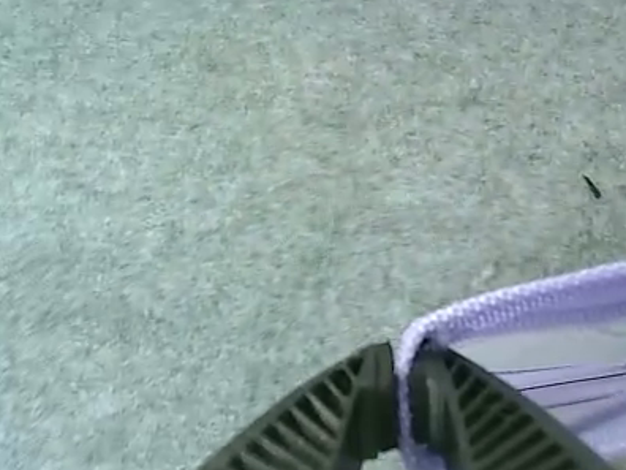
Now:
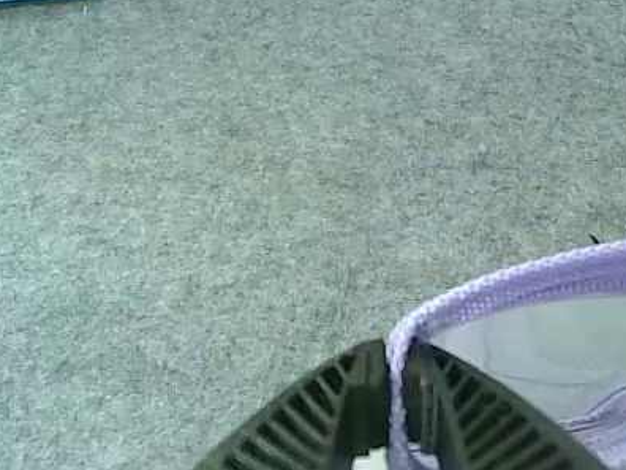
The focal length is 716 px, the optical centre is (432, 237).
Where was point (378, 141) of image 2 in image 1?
[364, 76]
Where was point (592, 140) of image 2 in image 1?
[588, 74]
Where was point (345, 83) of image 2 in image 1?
[328, 12]
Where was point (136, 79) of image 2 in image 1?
[107, 10]
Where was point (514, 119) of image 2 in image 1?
[507, 51]
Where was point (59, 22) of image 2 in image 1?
out of view
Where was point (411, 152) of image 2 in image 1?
[399, 88]
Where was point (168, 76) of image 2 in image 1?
[141, 6]
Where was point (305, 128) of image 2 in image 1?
[288, 63]
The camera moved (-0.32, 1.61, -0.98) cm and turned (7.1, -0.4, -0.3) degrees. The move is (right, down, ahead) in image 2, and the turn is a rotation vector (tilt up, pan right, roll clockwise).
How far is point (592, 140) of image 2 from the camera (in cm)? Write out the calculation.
Match in image 1: (588, 74)
Lens distortion: small
Corrected for the turn = (588, 74) rotated by (-7.1, 0.4, 0.3) degrees = (591, 166)
Disparity in y = 166 - 140 = 26 px
Pixels from centre = 166 - 237 = -71 px
Depth = (focal length × move down - pixels from centre × move ahead) / disparity = (716 × 1.61 - (-71) × (-0.98)) / 26 = (1152.76 - 69.58) / 26 = 1083.18 / 26 = 41.7 cm
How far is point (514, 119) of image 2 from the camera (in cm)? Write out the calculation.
Match in image 1: (507, 51)
Lens distortion: small
Corrected for the turn = (507, 51) rotated by (-7.1, 0.4, 0.3) degrees = (511, 144)
Disparity in y = 144 - 119 = 25 px
Pixels from centre = 144 - 237 = -93 px
Depth = (focal length × move down - pixels from centre × move ahead) / disparity = (716 × 1.61 - (-93) × (-0.98)) / 25 = (1152.76 - 91.14) / 25 = 1061.62 / 25 = 42.5 cm
